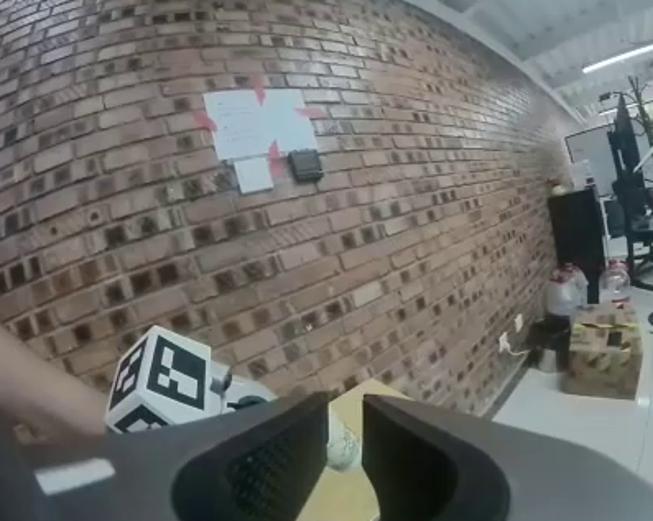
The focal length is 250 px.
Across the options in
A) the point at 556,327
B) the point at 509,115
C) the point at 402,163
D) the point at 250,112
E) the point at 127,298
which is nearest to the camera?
the point at 127,298

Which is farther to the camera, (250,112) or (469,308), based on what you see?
(469,308)

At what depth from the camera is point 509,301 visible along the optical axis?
3.902 ft

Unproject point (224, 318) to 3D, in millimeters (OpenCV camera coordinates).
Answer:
(-251, 139, 581)

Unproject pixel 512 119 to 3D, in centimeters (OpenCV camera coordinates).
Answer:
(140.4, -111.8, 148.2)

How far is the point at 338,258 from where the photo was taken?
2.397 feet

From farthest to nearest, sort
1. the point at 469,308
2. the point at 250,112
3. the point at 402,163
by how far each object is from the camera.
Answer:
the point at 469,308 → the point at 402,163 → the point at 250,112

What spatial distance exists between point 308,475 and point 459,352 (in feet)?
3.602

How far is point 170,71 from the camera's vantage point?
0.546 metres

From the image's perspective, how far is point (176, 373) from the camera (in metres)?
0.172

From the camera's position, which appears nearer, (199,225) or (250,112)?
(199,225)

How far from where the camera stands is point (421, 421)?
0.074m

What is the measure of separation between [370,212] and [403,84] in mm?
662

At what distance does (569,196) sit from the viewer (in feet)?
4.891

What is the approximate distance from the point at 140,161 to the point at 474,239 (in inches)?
50.41

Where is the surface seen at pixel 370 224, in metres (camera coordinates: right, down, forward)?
(0.143, -0.118, 0.792)

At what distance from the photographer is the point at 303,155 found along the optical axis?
0.693 meters

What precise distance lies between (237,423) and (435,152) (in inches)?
45.77

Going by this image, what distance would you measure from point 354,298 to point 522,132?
205.2 cm

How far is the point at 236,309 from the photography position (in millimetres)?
594

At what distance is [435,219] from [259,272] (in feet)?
2.320

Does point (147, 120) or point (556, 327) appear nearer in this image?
point (147, 120)

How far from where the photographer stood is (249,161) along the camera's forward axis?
635 mm
